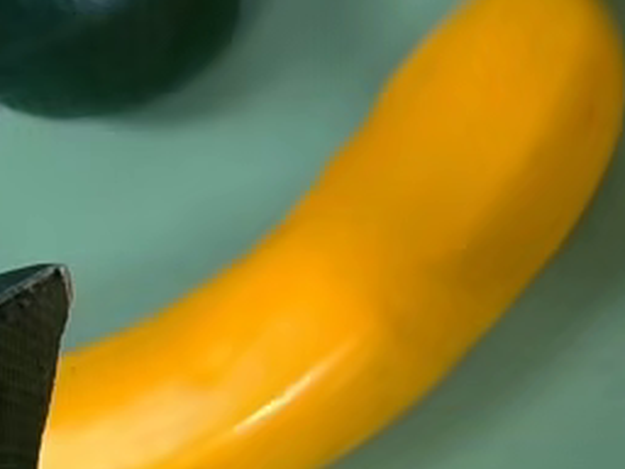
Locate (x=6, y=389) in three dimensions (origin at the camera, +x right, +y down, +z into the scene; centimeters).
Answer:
(-2.6, 1.3, 8.3)

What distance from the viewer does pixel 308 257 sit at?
152 millimetres

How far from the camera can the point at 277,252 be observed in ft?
0.515

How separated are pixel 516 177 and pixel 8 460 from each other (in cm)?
9.1

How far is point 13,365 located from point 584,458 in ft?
0.319

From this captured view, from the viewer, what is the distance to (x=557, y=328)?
159mm

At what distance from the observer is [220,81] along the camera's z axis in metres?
0.211

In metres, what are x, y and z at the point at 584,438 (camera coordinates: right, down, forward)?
(0.042, 0.032, 0.151)

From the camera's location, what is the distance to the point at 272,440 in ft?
0.495

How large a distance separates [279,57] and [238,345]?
7.7cm

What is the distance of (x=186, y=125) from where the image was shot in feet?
0.694

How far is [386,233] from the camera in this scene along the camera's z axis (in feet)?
0.490

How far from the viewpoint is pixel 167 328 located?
0.162 m

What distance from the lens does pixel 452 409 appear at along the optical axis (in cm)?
16.3

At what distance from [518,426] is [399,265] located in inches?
1.34

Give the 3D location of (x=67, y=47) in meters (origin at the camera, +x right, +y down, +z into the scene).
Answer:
(-0.050, -0.038, 0.195)
